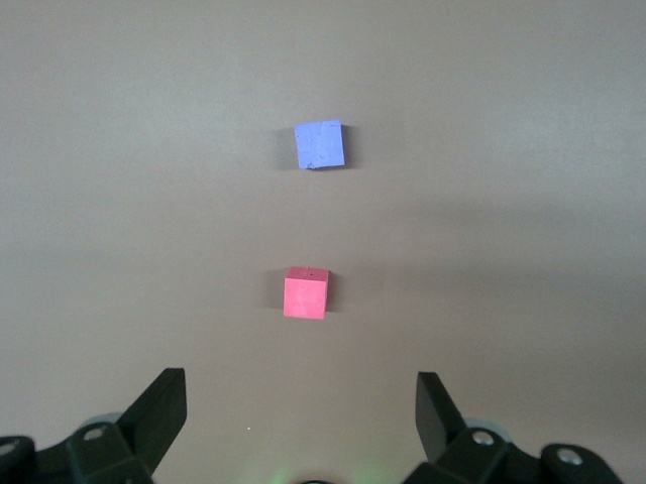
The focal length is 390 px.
Question: How far away does the purple-blue block at (319, 140) sit from the point where this was shot?
Answer: 51.8 cm

Question: How wide is the pinkish-red block at (306, 282) where the fingers would close on it?
Answer: 6.0 cm

Question: The purple-blue block at (319, 140) less wide than 3 cm?
Answer: no

